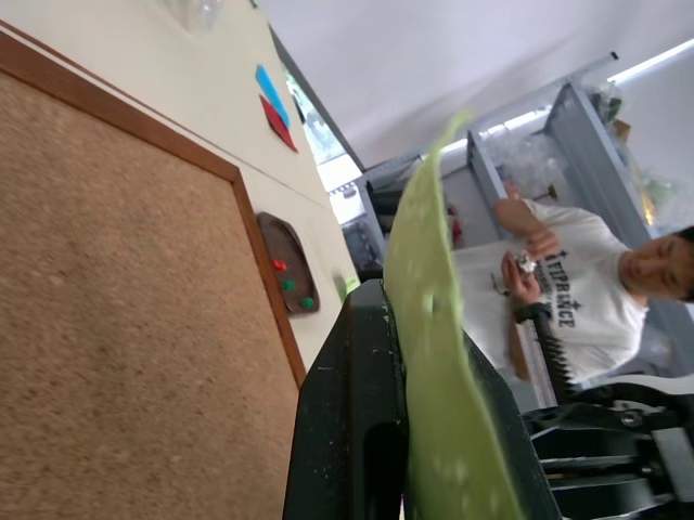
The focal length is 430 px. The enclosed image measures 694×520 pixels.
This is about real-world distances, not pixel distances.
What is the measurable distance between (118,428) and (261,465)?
0.090m

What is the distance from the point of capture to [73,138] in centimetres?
17.0

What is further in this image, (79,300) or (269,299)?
(269,299)

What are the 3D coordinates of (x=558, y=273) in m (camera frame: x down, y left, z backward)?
(0.034, -0.554, -1.113)

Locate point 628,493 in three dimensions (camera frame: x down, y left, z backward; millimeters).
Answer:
(73, -88, -131)

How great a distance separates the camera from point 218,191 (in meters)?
0.289

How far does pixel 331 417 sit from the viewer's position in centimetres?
6.1

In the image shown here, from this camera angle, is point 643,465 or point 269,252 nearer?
point 643,465

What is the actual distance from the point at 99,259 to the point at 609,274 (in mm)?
1199

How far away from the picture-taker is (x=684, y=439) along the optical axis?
0.483ft

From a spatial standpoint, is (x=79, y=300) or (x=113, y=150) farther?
(x=113, y=150)

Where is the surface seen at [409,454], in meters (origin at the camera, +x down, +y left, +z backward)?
(0.028, -0.009, -0.061)

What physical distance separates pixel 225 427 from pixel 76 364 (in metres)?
0.080

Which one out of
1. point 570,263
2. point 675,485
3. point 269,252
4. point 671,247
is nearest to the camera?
point 675,485

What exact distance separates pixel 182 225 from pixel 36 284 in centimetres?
9.9

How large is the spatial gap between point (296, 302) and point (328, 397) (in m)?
0.296

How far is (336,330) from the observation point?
0.074m

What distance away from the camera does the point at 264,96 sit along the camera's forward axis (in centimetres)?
53.6

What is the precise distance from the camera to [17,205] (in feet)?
0.447

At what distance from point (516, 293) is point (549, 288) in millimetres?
127

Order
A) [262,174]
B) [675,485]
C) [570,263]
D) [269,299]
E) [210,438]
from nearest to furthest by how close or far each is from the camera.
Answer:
[675,485] < [210,438] < [269,299] < [262,174] < [570,263]

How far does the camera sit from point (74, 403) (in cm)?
13.0

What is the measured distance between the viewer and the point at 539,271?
3.705ft
